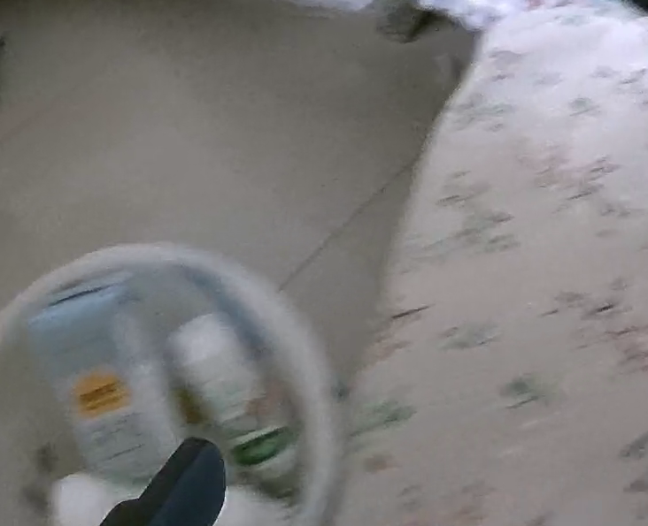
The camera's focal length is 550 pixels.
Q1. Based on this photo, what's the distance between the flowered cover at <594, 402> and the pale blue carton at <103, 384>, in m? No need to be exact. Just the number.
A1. 0.22

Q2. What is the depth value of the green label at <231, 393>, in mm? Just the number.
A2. 269

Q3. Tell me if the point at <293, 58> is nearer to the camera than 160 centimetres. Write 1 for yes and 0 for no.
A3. 1

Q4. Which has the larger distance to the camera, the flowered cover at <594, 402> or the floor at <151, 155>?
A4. floor

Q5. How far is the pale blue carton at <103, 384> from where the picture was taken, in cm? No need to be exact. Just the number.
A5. 24

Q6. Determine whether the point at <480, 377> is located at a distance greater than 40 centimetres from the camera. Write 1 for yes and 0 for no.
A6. 0

